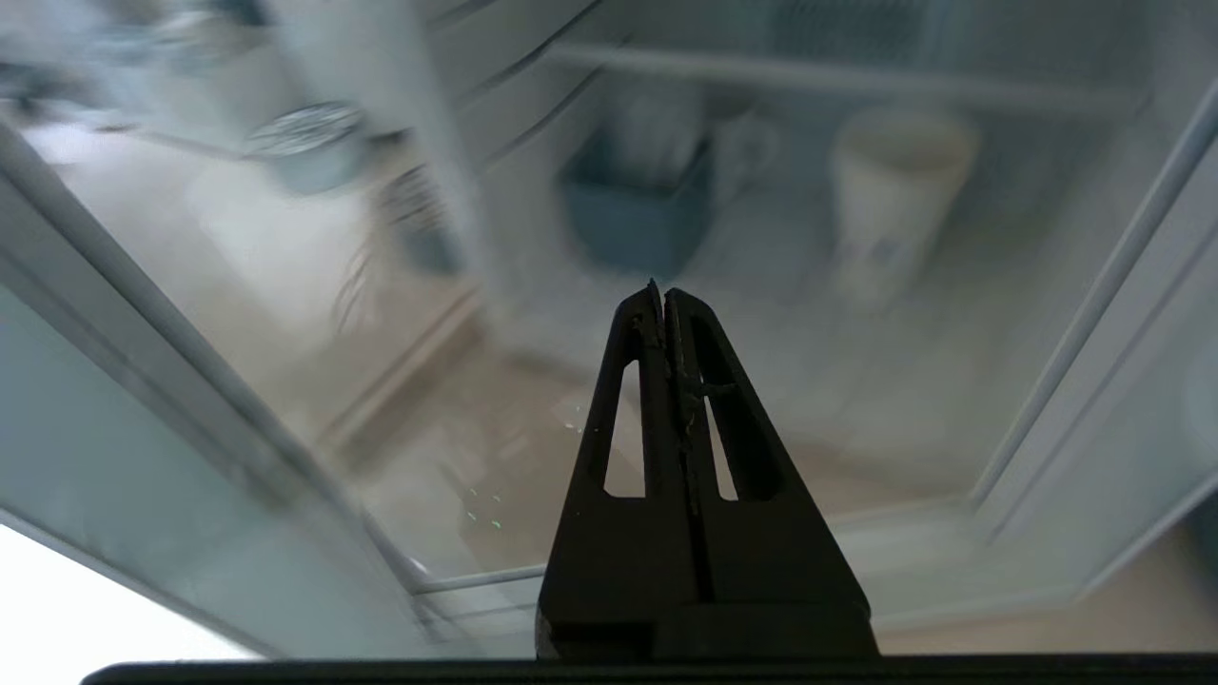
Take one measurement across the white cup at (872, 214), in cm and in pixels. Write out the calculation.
True size ≈ 12.8 cm
Edge pixels: (836, 288), (926, 108)
Apparent size = √((926 - 836)² + (288 - 108)²) = 201 px
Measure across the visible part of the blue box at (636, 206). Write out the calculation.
True size ≈ 10.8 cm
Edge pixels: (564, 199), (709, 215)
Apparent size = √((709 - 564)² + (215 - 199)²) = 146 px
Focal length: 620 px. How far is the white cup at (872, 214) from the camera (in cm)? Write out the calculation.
Depth = focal length · true size / apparent size = 620 · 12.8 / 201 = 39.5 cm
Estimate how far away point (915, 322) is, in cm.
39.6
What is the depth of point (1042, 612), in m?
0.329
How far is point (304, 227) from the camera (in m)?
0.661
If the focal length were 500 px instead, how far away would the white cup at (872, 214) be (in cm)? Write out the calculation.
Depth = focal length · true size / apparent size = 500 · 12.8 / 201 = 31.8 cm
